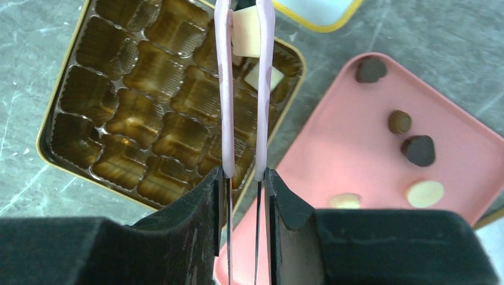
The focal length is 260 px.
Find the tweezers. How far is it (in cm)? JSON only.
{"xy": [223, 14], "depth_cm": 12.5}
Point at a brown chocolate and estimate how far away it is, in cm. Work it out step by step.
Location: (417, 148)
Edges: (401, 151), (434, 151)
Apparent span = 434 − 401 = 33 px
Real span ≈ 3.2 cm
Depth = focal length × real span / apparent span = 260 × 3.2 / 33 = 25.2 cm
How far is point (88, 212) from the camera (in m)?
0.290
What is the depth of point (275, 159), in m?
0.282
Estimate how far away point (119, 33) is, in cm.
23.8
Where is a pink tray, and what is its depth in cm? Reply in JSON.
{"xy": [343, 158], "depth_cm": 28.1}
